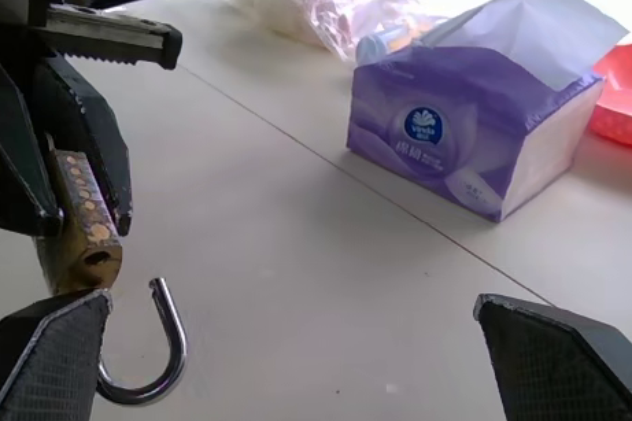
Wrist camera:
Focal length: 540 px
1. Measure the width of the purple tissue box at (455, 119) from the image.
8.8 cm.
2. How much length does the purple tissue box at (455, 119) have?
14.1 cm.
